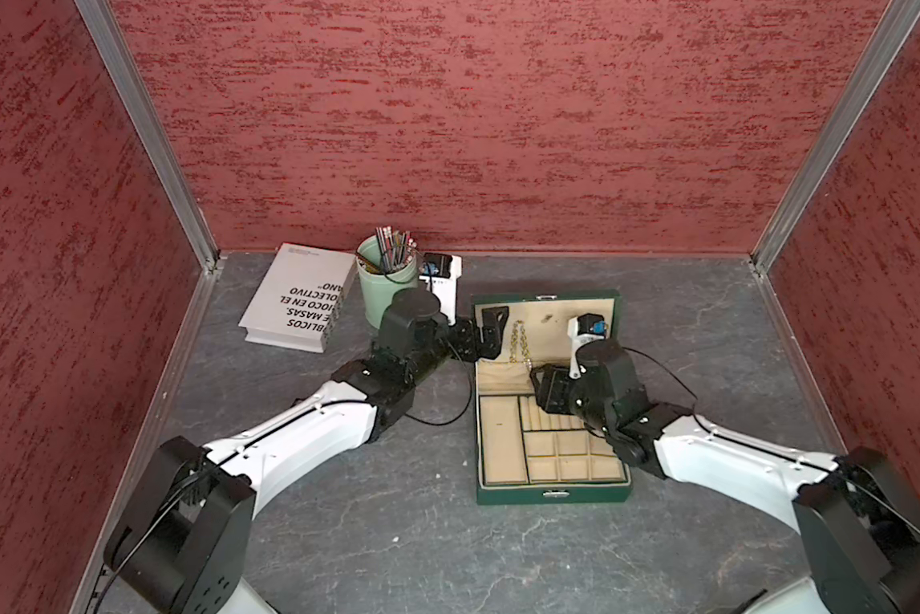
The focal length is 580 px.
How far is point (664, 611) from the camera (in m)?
0.804
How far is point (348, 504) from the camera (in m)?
0.895
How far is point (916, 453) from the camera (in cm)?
85.7
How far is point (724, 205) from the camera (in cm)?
117.3
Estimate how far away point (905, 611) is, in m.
0.441
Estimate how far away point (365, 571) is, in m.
0.835
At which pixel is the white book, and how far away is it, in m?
(297, 302), 1.093 m
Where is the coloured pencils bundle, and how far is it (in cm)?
(395, 249), 104.2 cm
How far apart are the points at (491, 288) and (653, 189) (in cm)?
37.4
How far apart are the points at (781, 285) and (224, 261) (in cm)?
118.3
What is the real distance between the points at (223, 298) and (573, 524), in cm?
78.4
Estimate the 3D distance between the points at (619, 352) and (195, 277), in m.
0.948
